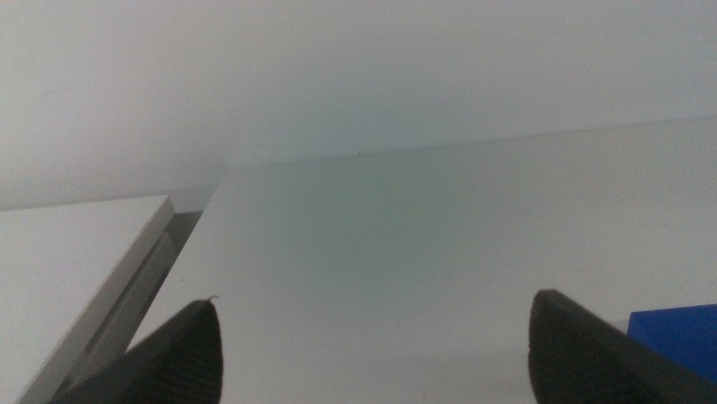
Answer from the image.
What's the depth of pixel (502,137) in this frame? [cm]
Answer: 63.2 cm
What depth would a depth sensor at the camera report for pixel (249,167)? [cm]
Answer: 65.8 cm
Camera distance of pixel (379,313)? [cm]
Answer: 38.7 cm
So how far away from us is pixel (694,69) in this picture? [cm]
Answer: 58.7 cm
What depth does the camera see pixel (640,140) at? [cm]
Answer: 58.0 cm
